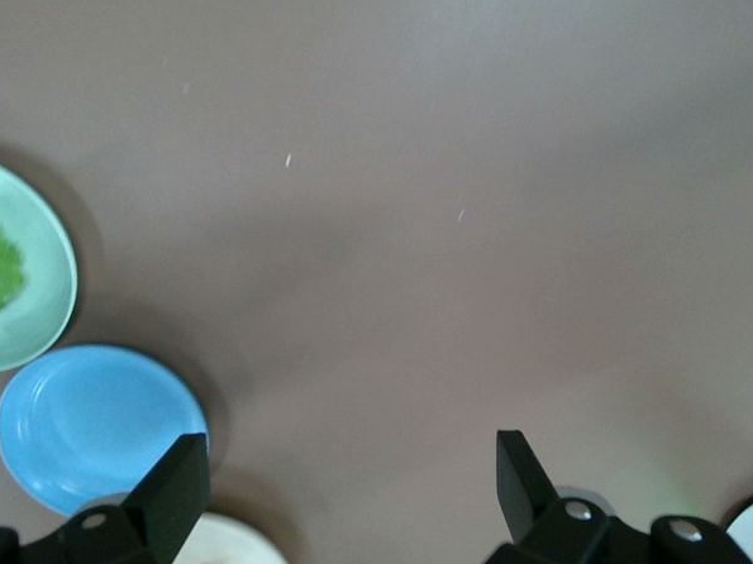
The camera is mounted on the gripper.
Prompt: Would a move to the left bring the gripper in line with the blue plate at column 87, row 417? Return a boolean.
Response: true

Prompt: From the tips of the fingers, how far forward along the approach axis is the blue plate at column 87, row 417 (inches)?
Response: 12.0 in

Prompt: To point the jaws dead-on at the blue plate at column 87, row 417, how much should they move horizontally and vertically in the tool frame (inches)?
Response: left by 11.0 in, down by 5.1 in

